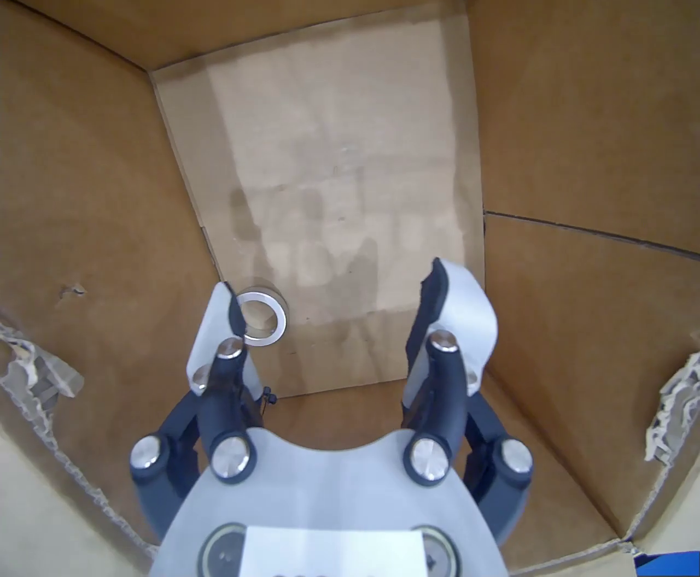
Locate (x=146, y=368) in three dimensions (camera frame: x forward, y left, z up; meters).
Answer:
(0.131, 0.100, -0.046)

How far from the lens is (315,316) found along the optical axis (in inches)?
9.07

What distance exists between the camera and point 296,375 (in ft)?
0.825

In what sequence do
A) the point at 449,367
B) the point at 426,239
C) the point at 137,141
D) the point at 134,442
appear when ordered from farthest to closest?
the point at 426,239 → the point at 137,141 → the point at 134,442 → the point at 449,367

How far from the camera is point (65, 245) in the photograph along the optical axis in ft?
0.326

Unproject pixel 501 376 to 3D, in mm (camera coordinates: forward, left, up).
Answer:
(225, -142, -86)

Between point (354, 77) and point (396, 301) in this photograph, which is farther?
point (396, 301)

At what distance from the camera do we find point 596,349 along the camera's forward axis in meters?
0.122

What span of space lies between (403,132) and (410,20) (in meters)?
0.068

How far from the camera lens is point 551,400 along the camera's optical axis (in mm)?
163

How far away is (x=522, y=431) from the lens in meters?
0.184

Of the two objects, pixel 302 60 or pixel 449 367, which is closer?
pixel 449 367

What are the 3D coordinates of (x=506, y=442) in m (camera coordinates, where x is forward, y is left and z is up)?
(0.066, -0.044, -0.044)

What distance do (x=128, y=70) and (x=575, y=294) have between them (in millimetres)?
287

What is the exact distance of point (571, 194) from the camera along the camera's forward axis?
12.0 cm

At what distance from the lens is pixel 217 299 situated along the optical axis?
0.349 feet

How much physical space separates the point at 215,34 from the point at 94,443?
0.217 meters

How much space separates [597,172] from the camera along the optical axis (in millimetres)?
103

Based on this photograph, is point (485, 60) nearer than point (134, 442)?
No

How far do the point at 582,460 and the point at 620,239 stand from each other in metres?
0.134

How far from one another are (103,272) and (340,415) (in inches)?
8.00

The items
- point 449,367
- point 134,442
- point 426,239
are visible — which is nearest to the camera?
point 449,367
